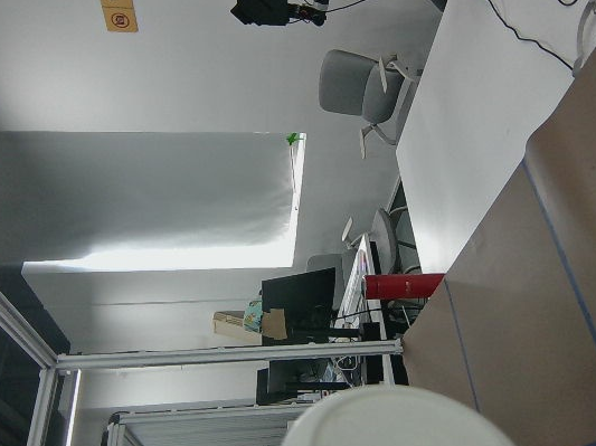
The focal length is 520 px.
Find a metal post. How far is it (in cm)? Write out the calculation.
Position in the image: (116, 360)
Edge pixels: (57, 363), (401, 347)
Size in the image = √((401 − 57)² + (363 − 347)²) = 344 px
True size ≈ 89.5 cm
Distance from the camera = focal length × true size ÷ size in the image = 520 × 89.5 ÷ 344 = 135.3 cm
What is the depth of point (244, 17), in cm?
124.6
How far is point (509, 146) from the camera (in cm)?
105.8
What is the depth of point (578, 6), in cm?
82.8
